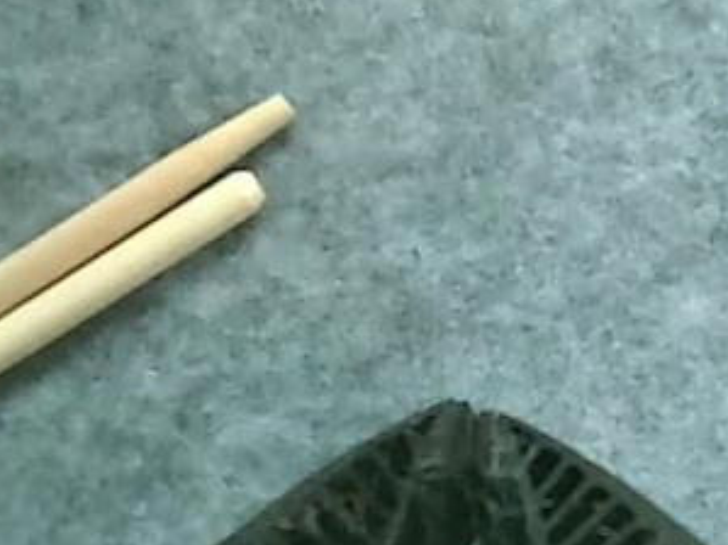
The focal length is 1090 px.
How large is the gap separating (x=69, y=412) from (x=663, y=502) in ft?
0.247

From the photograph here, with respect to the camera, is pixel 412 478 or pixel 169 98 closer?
pixel 412 478

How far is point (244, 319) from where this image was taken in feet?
0.476

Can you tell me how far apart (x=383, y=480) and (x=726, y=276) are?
0.184ft

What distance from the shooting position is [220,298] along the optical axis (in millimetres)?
146

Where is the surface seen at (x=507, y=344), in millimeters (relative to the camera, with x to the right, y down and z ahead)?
(18, 9, 139)

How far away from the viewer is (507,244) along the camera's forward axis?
0.141 meters

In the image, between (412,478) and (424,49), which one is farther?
(424,49)

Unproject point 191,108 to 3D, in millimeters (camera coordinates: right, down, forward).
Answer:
(-22, -22, 150)

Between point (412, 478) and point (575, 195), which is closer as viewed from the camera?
point (412, 478)

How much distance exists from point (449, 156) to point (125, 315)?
0.151 ft

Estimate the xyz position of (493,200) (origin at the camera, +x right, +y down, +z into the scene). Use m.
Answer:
(0.017, -0.009, 0.142)

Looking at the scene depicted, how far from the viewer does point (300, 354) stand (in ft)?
0.470

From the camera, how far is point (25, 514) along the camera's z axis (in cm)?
14.7

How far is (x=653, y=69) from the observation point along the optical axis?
0.140 m

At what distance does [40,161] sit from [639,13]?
0.081 meters

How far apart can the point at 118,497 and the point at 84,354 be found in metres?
0.019

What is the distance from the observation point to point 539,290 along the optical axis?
0.457 feet

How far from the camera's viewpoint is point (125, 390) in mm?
147

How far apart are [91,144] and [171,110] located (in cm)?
1.1

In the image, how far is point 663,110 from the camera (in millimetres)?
139
